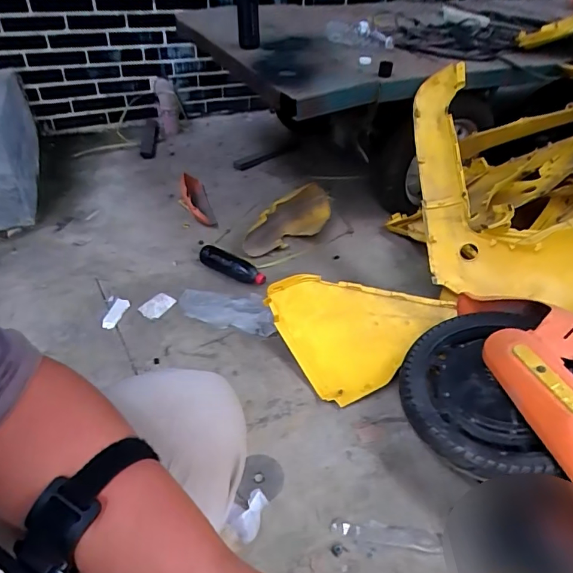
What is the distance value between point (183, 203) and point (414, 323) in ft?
2.923

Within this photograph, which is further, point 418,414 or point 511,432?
point 418,414

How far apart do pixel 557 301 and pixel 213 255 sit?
2.914 ft

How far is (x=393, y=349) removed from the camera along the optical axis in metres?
1.047

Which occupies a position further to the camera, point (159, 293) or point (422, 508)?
point (159, 293)

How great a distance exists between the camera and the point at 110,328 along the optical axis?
1.136m

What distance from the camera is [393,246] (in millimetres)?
1448

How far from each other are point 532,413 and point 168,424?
62.2cm

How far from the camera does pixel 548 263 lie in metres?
1.002

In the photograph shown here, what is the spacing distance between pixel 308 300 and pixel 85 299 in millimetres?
613

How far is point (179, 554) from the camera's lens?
24.4 centimetres

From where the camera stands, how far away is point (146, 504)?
0.266 meters

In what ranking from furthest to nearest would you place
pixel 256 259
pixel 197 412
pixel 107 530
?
pixel 256 259
pixel 197 412
pixel 107 530

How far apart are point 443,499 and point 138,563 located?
2.393 feet

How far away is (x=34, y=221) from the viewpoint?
1.384 metres

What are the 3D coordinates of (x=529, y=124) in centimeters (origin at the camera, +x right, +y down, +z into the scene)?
(72.0, -48.1, 131.5)

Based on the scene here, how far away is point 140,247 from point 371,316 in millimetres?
771

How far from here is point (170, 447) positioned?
37.4 centimetres

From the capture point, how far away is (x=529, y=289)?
102.5 centimetres

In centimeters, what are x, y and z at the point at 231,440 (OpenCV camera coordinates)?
(-5.0, 14.0, 40.3)

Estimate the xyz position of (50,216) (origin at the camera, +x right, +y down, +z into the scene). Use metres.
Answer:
(-0.763, -0.225, 1.432)

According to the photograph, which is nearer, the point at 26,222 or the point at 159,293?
the point at 159,293

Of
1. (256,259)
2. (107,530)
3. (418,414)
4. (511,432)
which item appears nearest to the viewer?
(107,530)
